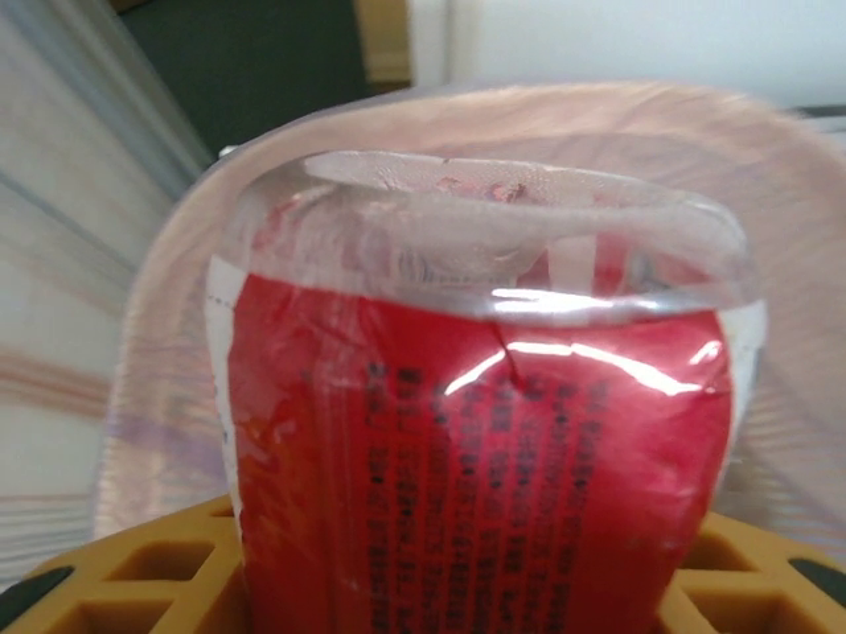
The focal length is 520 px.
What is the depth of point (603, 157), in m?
0.19
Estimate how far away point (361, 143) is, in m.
0.18
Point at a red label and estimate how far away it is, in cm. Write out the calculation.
Location: (451, 474)
Edge pixels: (239, 452), (710, 491)
Span in the image = √((710 - 239)² + (491 - 452)²) = 473 px
Actual span ≈ 5.2 cm
Depth = focal length · actual span / span in the image = 520 · 5.2 / 473 = 5.7 cm
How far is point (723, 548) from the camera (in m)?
0.07
